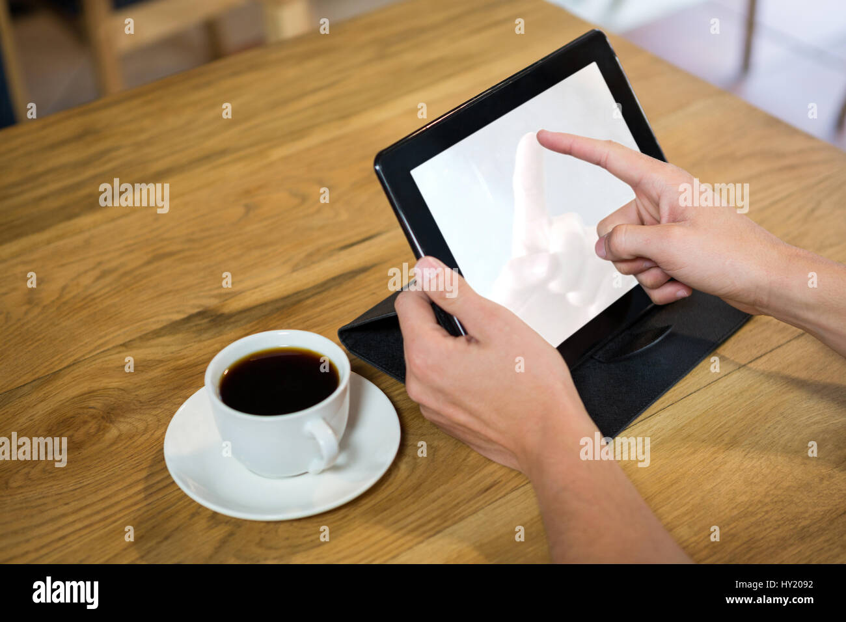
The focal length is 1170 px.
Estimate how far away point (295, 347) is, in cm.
75.0
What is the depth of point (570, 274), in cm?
80.5
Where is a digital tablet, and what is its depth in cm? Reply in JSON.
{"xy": [527, 194], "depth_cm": 79.6}
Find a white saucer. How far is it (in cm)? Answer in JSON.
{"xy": [286, 492], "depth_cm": 71.5}
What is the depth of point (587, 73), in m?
0.832
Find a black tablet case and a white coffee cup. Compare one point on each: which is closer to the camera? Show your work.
Black tablet case: pixel (605, 365), depth ≈ 81.0 cm
White coffee cup: pixel (287, 430), depth ≈ 68.6 cm
Comparison: 68.6 < 81.0
Closer to the camera: white coffee cup
